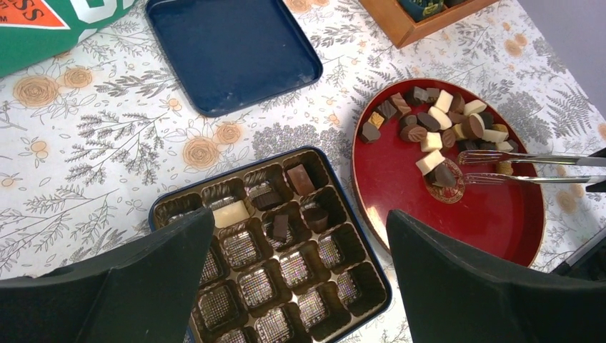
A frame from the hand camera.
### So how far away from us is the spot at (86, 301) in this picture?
about 63 millimetres

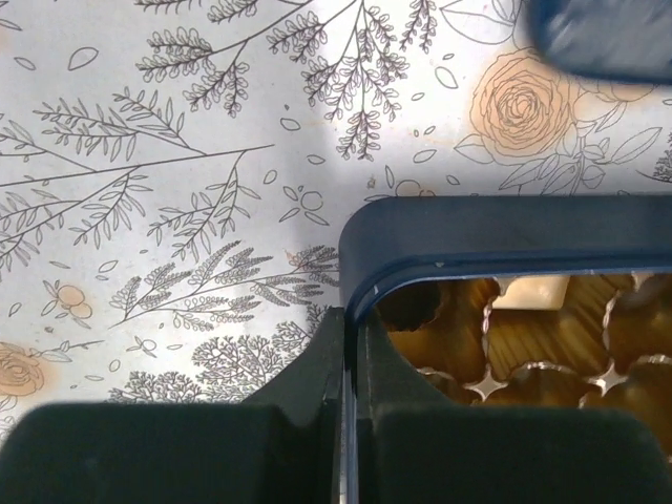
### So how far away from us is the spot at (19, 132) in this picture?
about 159 millimetres

